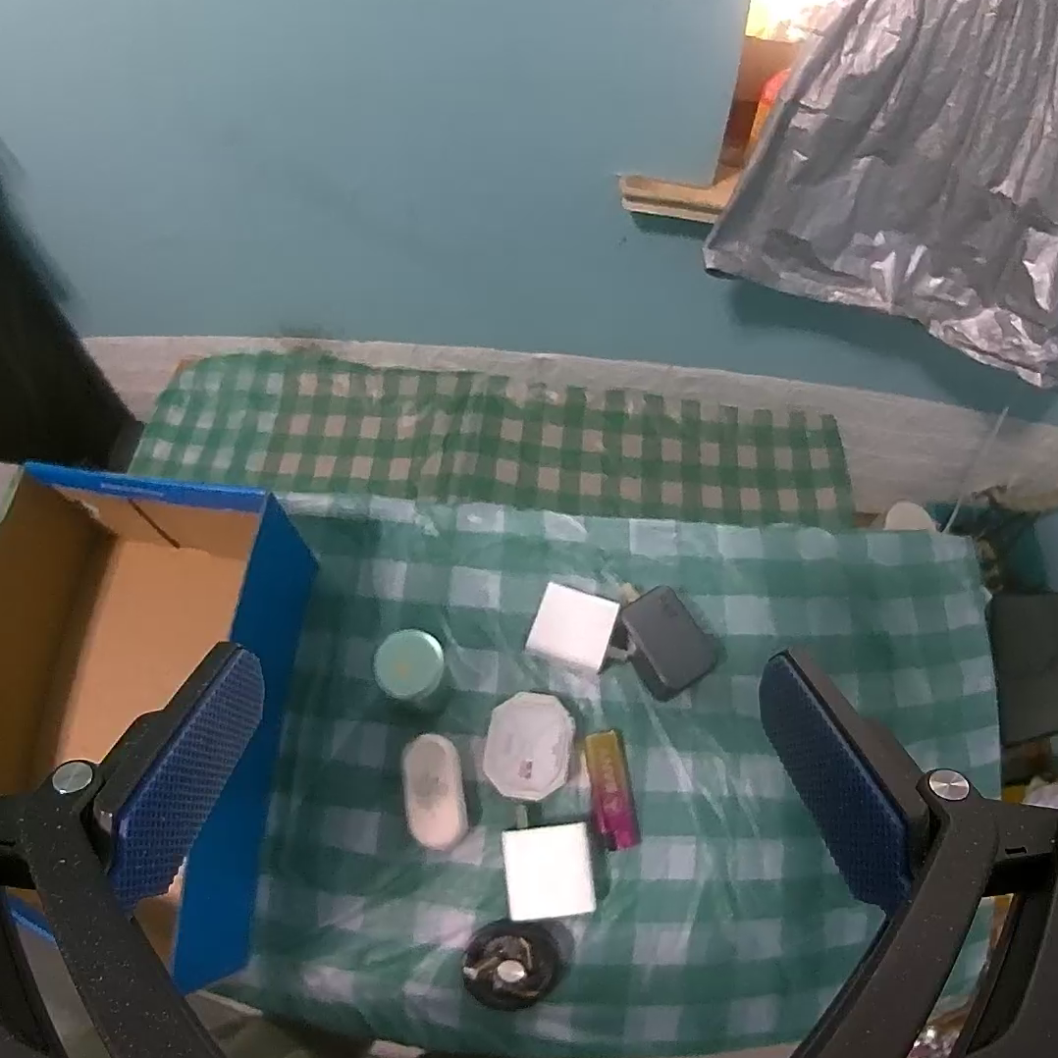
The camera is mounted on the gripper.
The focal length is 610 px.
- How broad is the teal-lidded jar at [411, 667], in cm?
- About 4.8 cm
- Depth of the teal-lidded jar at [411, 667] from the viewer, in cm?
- About 33.2 cm
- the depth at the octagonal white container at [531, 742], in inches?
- About 13.7 in
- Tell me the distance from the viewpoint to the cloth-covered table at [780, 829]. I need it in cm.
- About 32.3 cm
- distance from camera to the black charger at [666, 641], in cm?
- About 36.2 cm
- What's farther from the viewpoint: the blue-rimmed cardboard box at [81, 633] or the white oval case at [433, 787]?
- The blue-rimmed cardboard box
